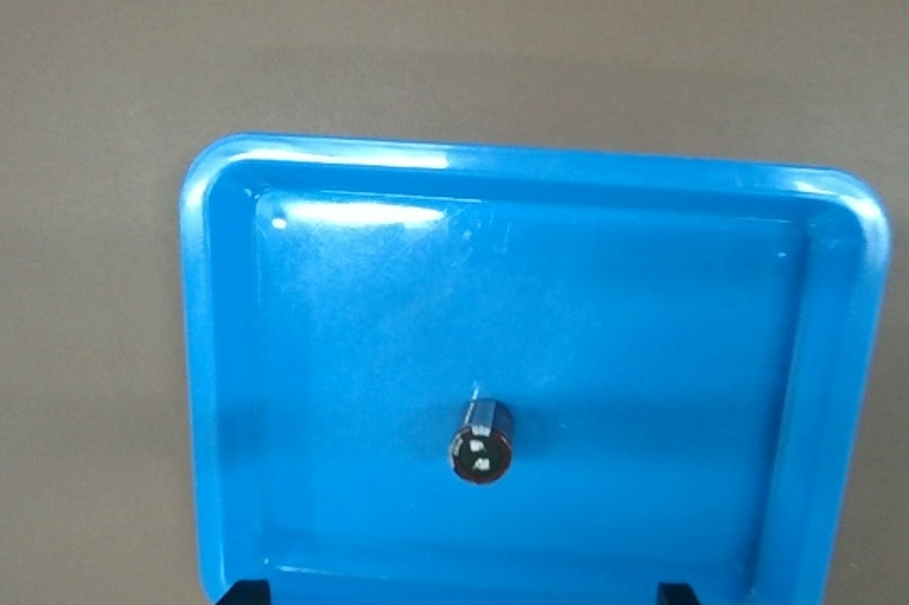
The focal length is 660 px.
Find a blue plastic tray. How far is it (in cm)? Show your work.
Pixel: (665, 315)
Opposite edges: (189, 378), (854, 424)
Span in the image = √((854 - 189)² + (424 - 378)²) = 667 px
Physical span ≈ 33.3 cm
Depth = focal length × physical span / span in the image = 660 × 33.3 / 667 = 33.0 cm
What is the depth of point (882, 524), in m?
0.367
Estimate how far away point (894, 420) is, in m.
0.352
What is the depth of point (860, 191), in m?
0.293
